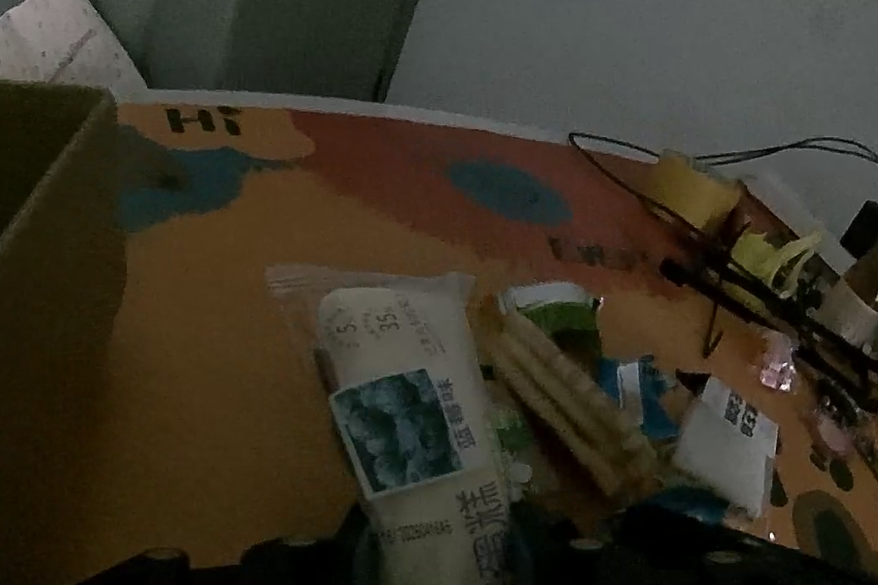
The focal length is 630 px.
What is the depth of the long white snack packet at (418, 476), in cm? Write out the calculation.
True span ≈ 3.3 cm
Edge pixels: (360, 487), (499, 461)
Span in the image = sqrt((499 - 360)^2 + (487 - 461)^2) = 141 px
Depth = focal length * true span / span in the image = 630 * 3.3 / 141 = 14.7 cm
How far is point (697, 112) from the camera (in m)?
0.932
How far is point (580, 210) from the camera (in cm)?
45.5
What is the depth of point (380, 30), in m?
1.778
